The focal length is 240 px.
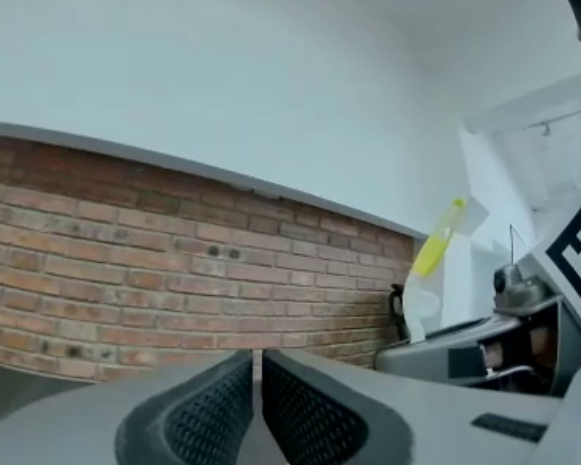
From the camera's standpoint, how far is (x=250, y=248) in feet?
2.637

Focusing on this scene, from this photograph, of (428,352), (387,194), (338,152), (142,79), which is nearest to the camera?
(428,352)

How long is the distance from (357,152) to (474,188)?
77.1cm

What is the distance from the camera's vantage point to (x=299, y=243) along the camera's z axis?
921 millimetres

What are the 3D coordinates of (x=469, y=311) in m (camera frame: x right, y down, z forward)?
(1.159, 0.496, 1.334)

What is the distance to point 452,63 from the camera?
54.03 inches

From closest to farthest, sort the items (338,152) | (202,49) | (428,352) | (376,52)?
(428,352)
(202,49)
(338,152)
(376,52)

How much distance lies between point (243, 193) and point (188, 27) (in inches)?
24.63

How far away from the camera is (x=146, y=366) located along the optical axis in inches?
22.12

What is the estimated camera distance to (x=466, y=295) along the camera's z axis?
1.318 m

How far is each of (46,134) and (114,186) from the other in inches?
9.55

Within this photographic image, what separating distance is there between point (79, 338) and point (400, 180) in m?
1.403

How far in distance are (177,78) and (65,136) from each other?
0.360 m

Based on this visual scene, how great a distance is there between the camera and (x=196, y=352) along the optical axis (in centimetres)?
65.4

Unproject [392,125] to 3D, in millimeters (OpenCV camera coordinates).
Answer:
(543, -556, 1161)

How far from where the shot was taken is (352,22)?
3.911ft

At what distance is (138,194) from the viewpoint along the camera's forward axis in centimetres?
61.6

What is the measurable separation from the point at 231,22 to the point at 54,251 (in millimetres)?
994

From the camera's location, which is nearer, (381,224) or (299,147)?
(299,147)

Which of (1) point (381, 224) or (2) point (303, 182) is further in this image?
(1) point (381, 224)

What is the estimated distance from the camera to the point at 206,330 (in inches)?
26.82

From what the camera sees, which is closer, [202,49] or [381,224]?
[202,49]

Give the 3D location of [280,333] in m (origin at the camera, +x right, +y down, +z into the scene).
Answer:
(-0.031, 0.369, 0.828)
